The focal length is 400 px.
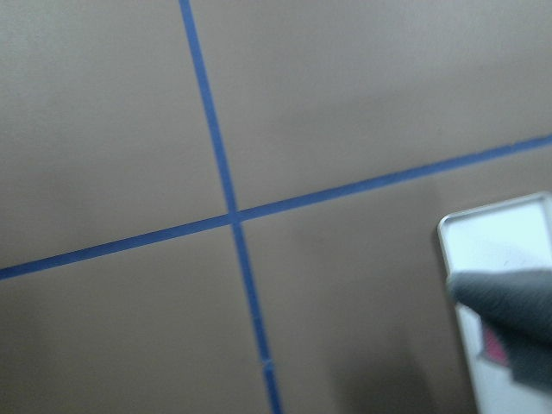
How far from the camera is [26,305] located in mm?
367

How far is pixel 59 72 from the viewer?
1.247ft

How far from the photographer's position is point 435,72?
381 millimetres

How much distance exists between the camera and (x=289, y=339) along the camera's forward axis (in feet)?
1.200

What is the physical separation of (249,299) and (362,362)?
117 millimetres

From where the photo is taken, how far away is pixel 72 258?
369 millimetres

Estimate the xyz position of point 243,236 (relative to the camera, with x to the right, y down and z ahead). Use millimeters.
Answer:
(-30, 25, 371)

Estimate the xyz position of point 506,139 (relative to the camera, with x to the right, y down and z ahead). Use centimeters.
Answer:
(21.7, -6.6, 37.8)

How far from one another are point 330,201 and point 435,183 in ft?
0.325

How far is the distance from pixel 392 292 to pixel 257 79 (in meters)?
0.236

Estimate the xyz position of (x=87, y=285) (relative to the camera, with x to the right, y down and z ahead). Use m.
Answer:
(-0.173, 0.070, 0.368)

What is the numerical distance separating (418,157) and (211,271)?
8.67 inches

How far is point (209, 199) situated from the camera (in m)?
0.373

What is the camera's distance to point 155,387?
1.190ft

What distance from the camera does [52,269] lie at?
369 mm

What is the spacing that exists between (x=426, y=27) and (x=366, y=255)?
22.6cm

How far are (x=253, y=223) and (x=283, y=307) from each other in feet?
0.268

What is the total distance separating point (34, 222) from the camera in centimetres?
37.1
